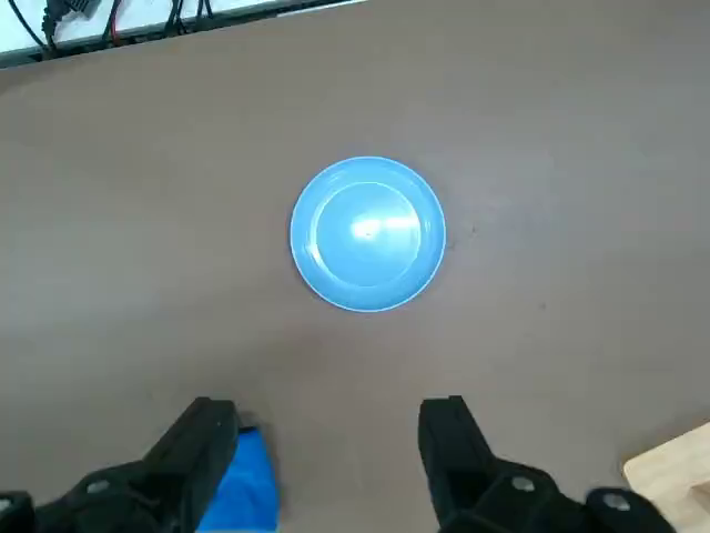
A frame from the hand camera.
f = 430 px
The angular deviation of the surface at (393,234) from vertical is 89°.
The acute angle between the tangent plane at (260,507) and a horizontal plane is 23°.
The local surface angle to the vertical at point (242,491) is 73°.
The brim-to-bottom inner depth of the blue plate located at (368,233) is 1.8 cm.
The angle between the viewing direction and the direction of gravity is 3°.
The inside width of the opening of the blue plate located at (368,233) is 18.6 cm.
